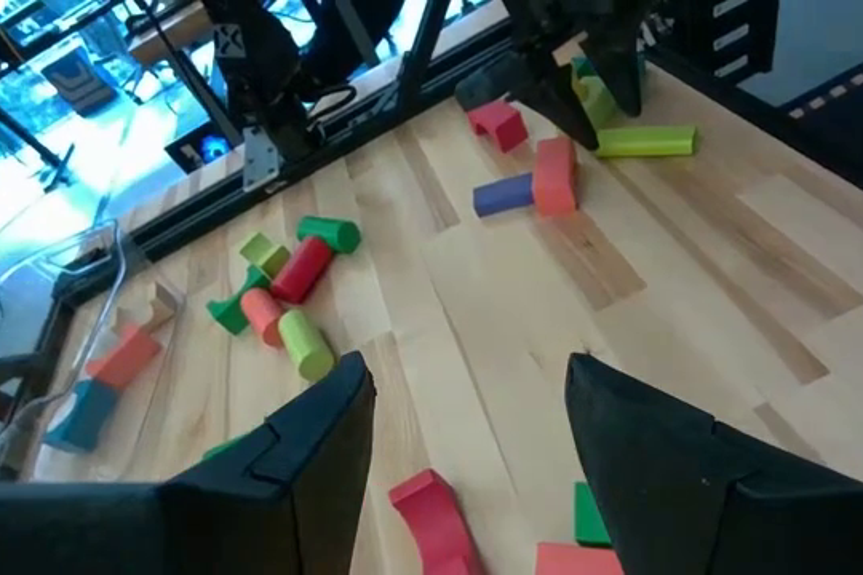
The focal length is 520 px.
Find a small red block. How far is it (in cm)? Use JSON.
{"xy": [497, 120], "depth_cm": 48.1}
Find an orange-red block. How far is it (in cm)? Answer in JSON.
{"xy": [553, 181], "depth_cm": 39.8}
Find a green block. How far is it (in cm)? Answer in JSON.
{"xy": [588, 527], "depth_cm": 25.4}
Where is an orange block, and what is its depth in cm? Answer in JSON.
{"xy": [117, 368], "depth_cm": 50.2}
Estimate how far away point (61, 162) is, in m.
3.825
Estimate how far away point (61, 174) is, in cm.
376.0
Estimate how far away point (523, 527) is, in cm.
28.0
